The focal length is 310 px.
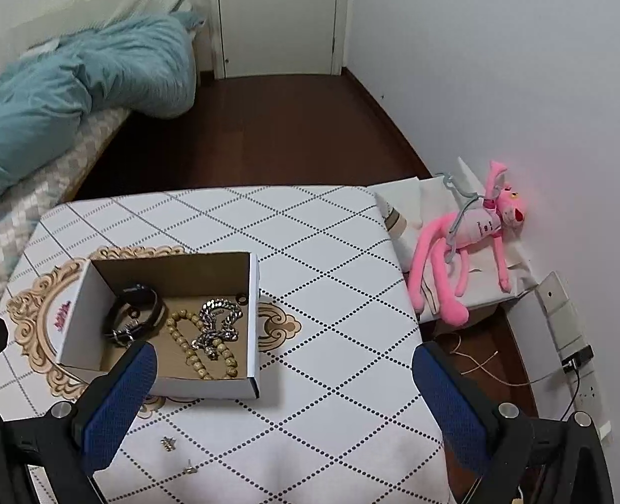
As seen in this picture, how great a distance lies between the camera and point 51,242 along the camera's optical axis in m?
0.35

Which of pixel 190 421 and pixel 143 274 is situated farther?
pixel 143 274

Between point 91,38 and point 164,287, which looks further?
point 91,38

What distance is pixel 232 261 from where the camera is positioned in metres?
0.28

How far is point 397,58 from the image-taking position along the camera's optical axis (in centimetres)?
120.1

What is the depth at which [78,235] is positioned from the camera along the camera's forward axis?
364mm

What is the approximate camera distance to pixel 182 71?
1.06 metres

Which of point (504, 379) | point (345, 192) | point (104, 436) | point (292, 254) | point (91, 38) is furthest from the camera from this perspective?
point (91, 38)

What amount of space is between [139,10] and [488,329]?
240.1 cm

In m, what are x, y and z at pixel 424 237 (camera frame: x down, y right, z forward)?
(-0.035, 0.283, 0.723)

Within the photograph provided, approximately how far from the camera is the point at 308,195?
442mm

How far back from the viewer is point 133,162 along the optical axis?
4.014 feet

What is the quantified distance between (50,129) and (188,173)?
2.550 ft

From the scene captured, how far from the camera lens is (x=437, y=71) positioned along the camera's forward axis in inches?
35.84

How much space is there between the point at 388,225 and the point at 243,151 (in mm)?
974

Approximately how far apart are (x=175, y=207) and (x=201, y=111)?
1.44m

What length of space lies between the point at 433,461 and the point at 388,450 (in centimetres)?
4.8

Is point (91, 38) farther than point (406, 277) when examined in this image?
Yes

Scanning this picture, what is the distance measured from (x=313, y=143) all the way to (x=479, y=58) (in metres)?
0.86

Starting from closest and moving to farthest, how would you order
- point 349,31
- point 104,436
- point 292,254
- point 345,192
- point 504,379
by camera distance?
point 104,436 < point 292,254 < point 345,192 < point 504,379 < point 349,31

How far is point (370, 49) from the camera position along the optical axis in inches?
58.95

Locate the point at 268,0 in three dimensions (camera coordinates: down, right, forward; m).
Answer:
(-1.666, -0.232, 1.524)

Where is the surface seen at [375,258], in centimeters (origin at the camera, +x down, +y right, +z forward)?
(0.8, 8.1, 37.5)
